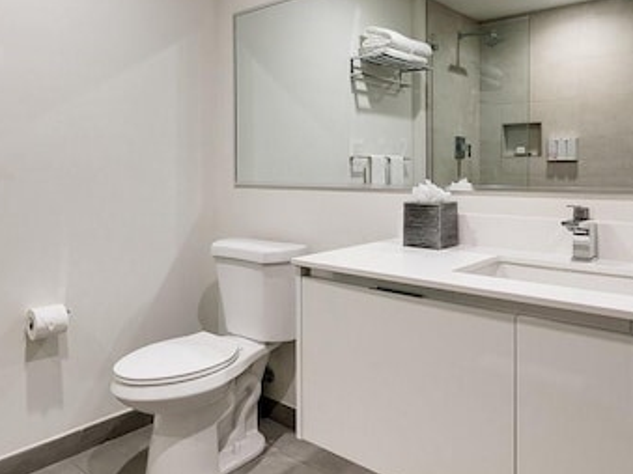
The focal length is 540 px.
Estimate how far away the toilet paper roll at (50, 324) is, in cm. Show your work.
Endpoints: (26, 322), (69, 322)
Physical span ≈ 15.8 cm
Apparent span = 69 - 26 = 43 px
Distance from the camera = focal length * physical span / apparent span = 540 * 15.8 / 43 = 198.4 cm
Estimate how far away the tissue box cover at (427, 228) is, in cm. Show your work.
Endpoints: (402, 225), (458, 225)
Physical span ≈ 17.8 cm
Apparent span = 458 - 402 = 56 px
Distance from the camera = focal length * physical span / apparent span = 540 * 17.8 / 56 = 171.6 cm
